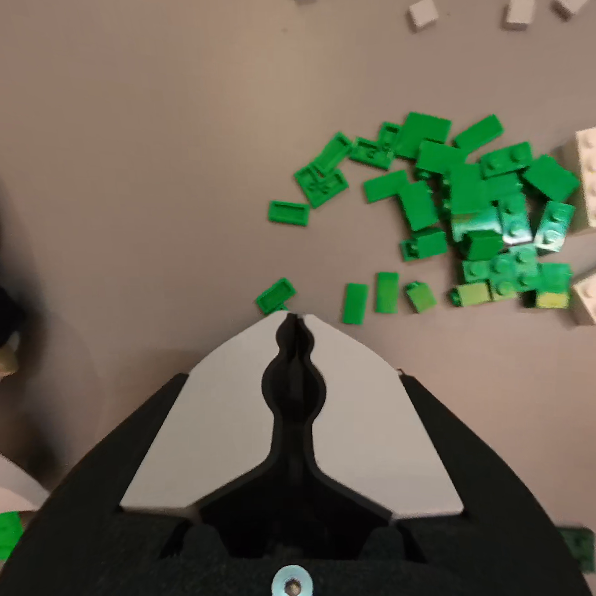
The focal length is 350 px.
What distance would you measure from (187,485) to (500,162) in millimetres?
138

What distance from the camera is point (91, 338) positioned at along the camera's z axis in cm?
16.0

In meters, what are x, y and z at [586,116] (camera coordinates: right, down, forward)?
(0.103, -0.063, 0.137)

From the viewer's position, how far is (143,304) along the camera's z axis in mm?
158

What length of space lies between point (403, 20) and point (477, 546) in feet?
0.563

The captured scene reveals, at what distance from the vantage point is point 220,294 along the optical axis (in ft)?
0.503

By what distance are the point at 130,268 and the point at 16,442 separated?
104 millimetres

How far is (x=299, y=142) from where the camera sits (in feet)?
0.497

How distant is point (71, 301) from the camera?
0.163 metres

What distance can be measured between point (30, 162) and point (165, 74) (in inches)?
2.86

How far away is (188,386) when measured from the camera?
0.088 m

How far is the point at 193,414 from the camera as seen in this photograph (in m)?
0.079

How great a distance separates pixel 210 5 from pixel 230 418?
16.6 centimetres

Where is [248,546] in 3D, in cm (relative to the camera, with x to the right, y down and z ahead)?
(-2.2, 11.0, 14.2)

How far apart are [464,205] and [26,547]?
0.144 meters

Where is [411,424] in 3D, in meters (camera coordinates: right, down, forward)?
(0.026, 0.029, 0.078)

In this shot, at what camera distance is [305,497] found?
0.138 meters

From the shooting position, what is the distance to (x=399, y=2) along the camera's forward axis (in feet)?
0.488
